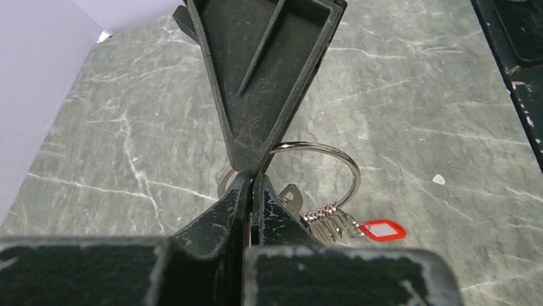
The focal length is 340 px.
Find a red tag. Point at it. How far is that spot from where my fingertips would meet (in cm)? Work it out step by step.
Where the fingertips would meet: at (254, 179), depth ≈ 14.9 cm
Red tag: at (382, 230), depth ≈ 27.9 cm
Ahead = object depth − fingertip depth = 27.9 − 14.9 = 13.0 cm
Right of the fingertips ≈ 10.1 cm
Down from the fingertips ≈ 5.8 cm
Distance = √(ahead² + right² + down²) = √(13.0² + 10.1² + 5.8²) = 17.5 cm
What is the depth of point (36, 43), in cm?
63.6
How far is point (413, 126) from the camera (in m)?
0.323
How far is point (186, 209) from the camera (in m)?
0.387
